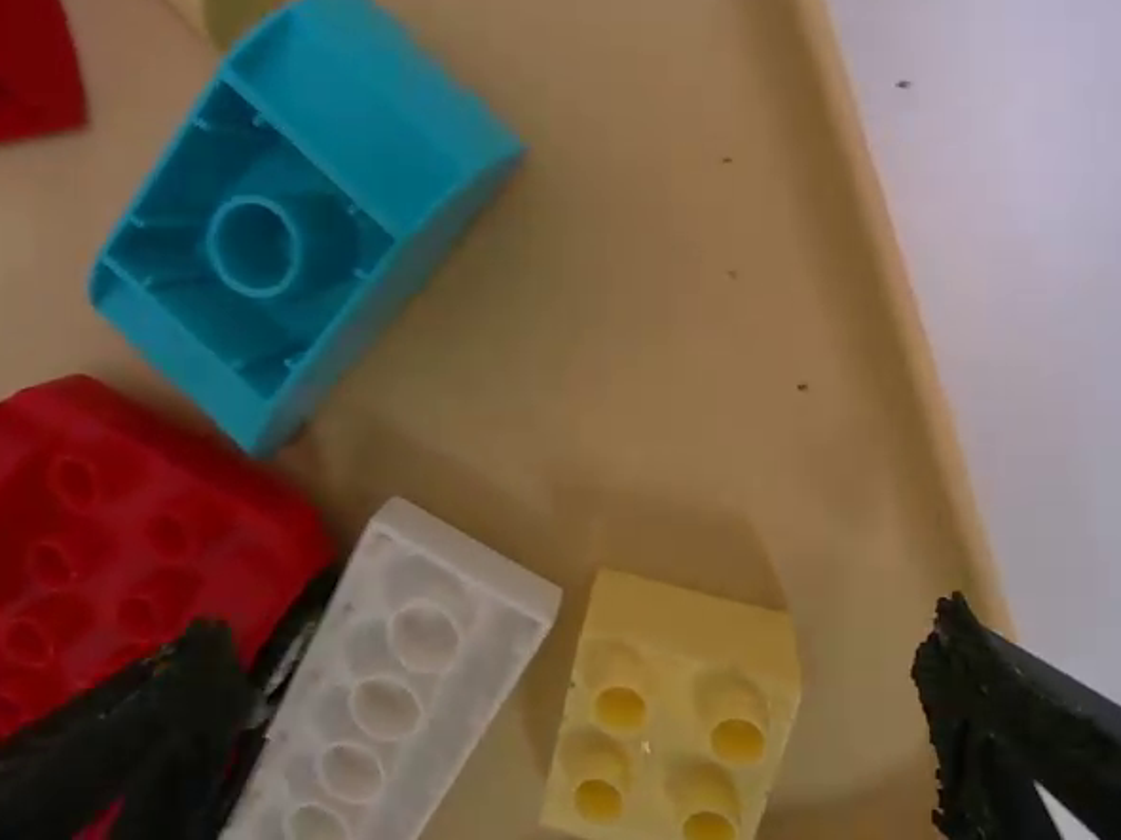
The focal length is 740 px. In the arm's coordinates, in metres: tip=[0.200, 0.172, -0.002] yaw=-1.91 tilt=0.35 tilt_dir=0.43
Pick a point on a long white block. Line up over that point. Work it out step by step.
Long white block: at (401, 658)
Where the gripper would land: (603, 587)
Error right in the image ≈ -0.032 m
Error up in the image ≈ -0.012 m
Image right, in the arm's axes = (cos(yaw), sin(yaw)) = (cos(-1.91), sin(-1.91)) = (-0.333, -0.943)
Image up, in the arm's axes = (-sin(yaw), cos(yaw)) = (0.943, -0.333)
Move = error right * image right + error up * image up = -0.032 * (-0.333, -0.943) + (-0.012) * (0.943, -0.333) = (-0.001, 0.034) m
Goal = tip + move = (0.200, 0.172) + (-0.001, 0.034) = (0.199, 0.206) m
Length of the move = sqrt((-0.001)^2 + 0.034^2) = 0.034 m
Lined up before the move (within 0.02 m)? 0.034 >= 0.02, so no
